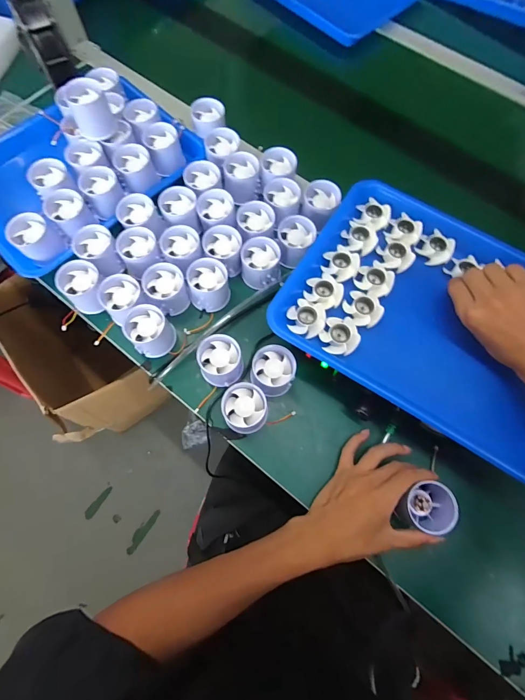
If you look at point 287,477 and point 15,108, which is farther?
point 15,108

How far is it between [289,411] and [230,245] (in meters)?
0.238

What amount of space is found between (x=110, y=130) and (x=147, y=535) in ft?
3.488

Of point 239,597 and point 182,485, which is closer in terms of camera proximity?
point 239,597

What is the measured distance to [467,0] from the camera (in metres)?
0.685

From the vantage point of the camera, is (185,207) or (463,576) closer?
(463,576)

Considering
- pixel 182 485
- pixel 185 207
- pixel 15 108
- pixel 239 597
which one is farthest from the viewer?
pixel 182 485

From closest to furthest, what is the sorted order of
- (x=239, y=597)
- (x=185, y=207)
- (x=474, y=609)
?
1. (x=239, y=597)
2. (x=474, y=609)
3. (x=185, y=207)

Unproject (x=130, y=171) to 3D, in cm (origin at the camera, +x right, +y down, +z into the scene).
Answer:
(-19.6, -26.4, 49.4)

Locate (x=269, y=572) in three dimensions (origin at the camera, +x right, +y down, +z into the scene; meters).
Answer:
(0.007, 0.230, 0.346)

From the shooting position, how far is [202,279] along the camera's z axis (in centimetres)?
44.3

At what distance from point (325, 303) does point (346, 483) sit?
205mm

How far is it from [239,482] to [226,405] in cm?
19.5

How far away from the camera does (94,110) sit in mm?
481

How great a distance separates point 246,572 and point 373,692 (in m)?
0.282

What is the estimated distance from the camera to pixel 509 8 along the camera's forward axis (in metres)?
0.652

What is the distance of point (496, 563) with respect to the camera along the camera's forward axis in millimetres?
388

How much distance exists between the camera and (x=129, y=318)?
421 mm

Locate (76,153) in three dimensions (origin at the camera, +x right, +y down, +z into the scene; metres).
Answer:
(-0.277, -0.291, 0.496)

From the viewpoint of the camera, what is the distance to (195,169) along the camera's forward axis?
0.496 meters

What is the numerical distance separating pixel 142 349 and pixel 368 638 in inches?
19.78

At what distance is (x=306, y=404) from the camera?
1.430ft

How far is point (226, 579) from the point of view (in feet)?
1.128
